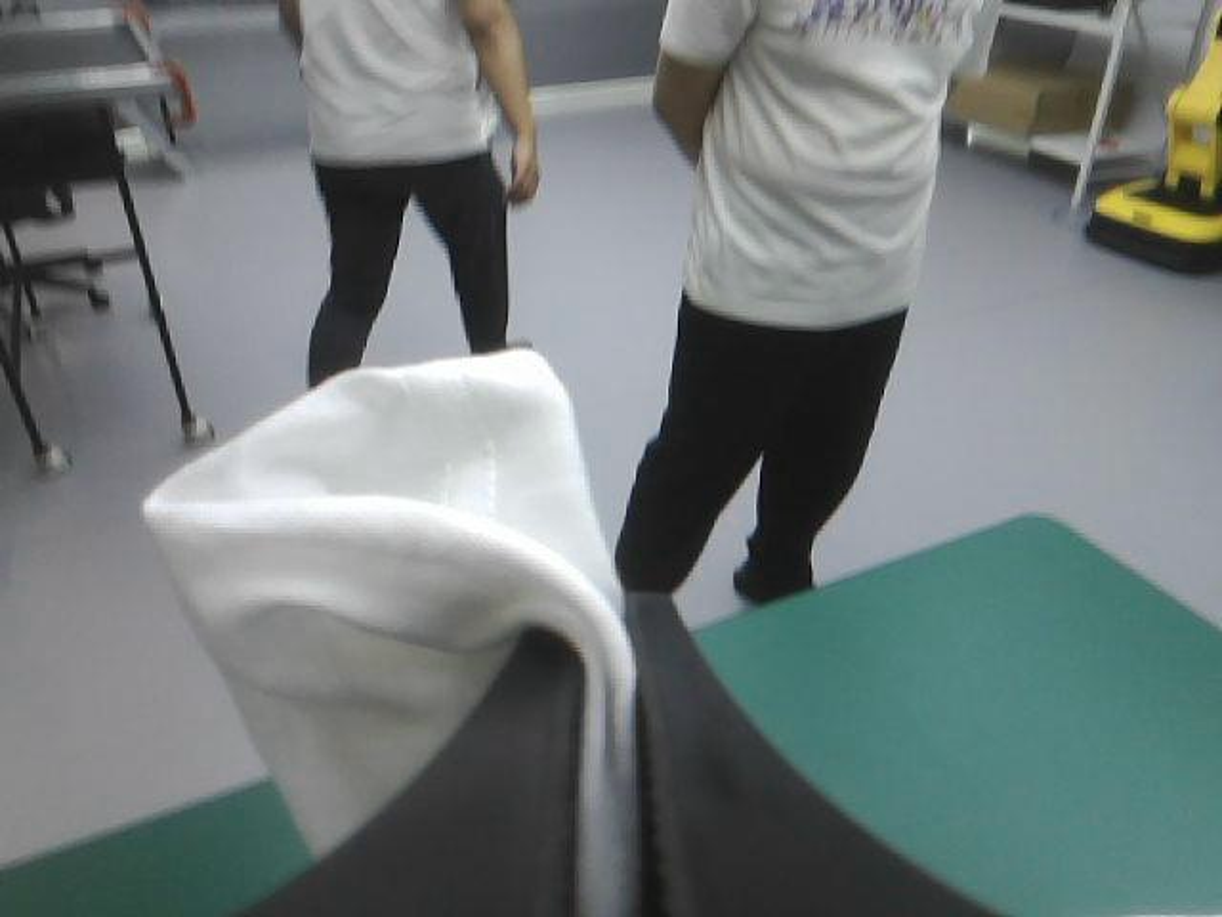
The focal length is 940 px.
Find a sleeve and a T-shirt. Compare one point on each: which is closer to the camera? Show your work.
Sleeve: at (701, 29), depth ≈ 126.0 cm
T-shirt: at (396, 94), depth ≈ 208.5 cm
Compare the depths: 126.0 < 208.5
Answer: sleeve
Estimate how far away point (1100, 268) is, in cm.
376.5
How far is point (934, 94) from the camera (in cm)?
128.7
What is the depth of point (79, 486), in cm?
250.4
